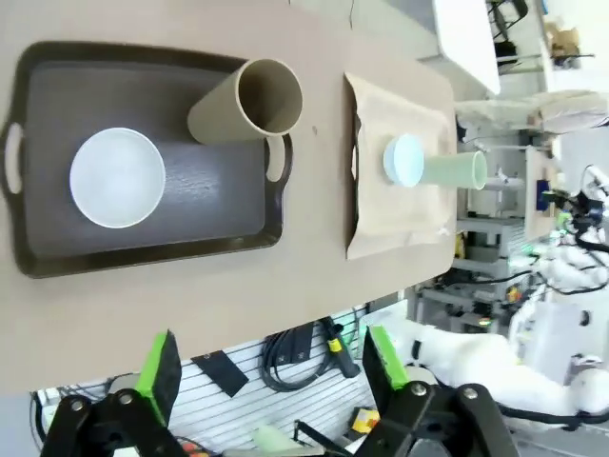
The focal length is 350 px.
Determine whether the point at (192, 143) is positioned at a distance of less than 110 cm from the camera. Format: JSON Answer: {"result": true}
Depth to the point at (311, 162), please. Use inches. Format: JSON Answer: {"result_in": 23.8}
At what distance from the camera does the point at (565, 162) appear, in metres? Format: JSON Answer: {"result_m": 3.436}
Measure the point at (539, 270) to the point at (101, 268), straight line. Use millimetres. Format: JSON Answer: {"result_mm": 2255}
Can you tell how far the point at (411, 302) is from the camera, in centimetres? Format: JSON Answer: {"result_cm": 259.1}
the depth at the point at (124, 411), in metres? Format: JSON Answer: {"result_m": 0.085}
